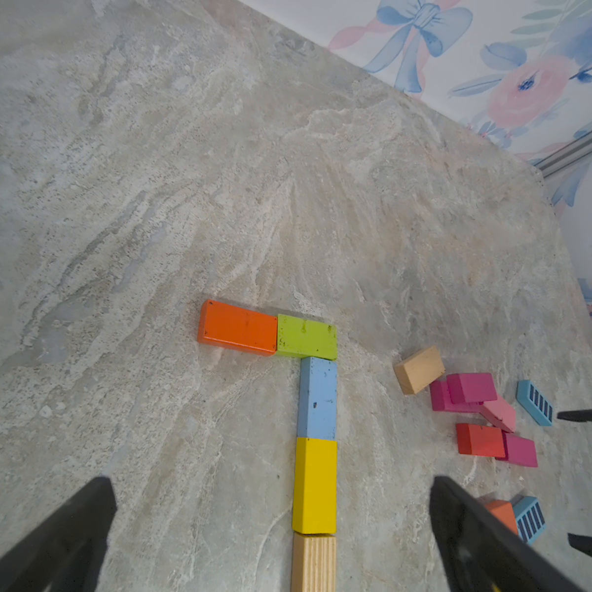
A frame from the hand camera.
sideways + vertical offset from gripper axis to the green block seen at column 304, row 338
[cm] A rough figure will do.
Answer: Right 3 centimetres, down 7 centimetres.
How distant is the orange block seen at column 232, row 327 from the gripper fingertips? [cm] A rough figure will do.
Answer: 16 centimetres.
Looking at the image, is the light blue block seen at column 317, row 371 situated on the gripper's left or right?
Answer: Right.
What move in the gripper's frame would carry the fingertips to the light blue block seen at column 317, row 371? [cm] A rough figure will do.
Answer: Right 4 centimetres, down 9 centimetres, forward 16 centimetres.
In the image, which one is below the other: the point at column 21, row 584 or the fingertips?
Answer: The point at column 21, row 584.
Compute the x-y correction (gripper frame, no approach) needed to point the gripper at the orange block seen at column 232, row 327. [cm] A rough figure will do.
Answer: Left 3 centimetres, down 4 centimetres.
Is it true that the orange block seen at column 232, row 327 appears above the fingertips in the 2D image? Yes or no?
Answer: Yes.
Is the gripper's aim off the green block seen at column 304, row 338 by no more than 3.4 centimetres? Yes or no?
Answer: No.
